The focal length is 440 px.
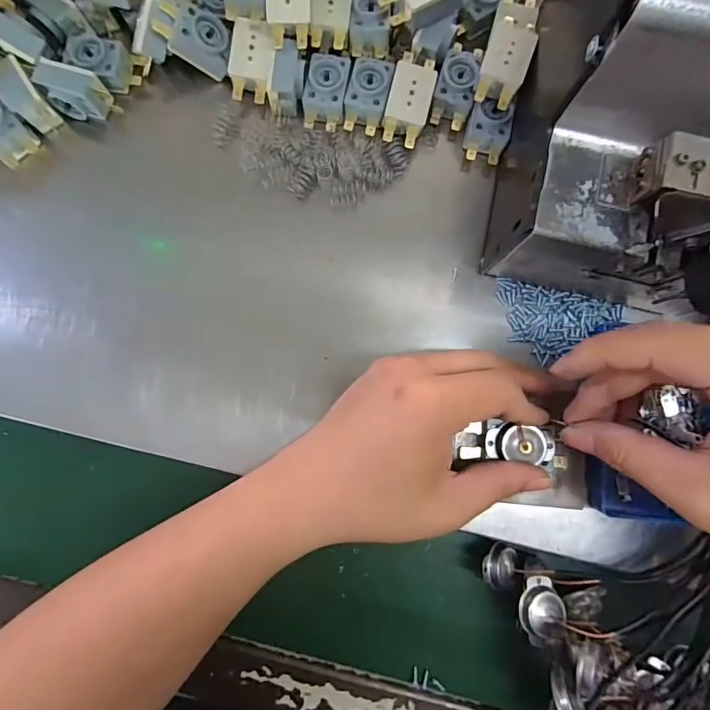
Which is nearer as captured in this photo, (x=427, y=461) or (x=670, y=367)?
(x=670, y=367)

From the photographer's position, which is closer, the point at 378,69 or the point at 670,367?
the point at 670,367

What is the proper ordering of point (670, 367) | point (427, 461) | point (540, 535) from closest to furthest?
point (670, 367) → point (427, 461) → point (540, 535)

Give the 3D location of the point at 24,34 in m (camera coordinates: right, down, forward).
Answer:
(-0.210, -0.204, 0.268)

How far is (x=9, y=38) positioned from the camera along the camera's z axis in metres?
0.266

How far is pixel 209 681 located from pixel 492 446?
0.223 m

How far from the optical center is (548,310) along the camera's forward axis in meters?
0.279

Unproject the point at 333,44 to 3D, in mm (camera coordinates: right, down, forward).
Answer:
(-14, -205, 280)

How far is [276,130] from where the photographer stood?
0.935ft

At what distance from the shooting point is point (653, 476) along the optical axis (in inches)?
7.28

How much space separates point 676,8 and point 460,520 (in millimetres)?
220

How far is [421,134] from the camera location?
0.285m

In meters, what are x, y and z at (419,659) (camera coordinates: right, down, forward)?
(0.041, 0.191, 0.283)

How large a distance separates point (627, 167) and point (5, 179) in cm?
37.4

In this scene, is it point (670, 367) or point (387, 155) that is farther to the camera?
point (387, 155)

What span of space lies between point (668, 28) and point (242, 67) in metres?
0.234

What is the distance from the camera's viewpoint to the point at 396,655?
0.284 meters

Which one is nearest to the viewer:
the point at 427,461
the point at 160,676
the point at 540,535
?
the point at 427,461

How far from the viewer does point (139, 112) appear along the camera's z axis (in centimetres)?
30.6

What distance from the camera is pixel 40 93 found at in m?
0.269

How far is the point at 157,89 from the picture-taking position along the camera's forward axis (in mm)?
305

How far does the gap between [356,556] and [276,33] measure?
33.3 cm

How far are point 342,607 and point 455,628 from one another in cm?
7.3
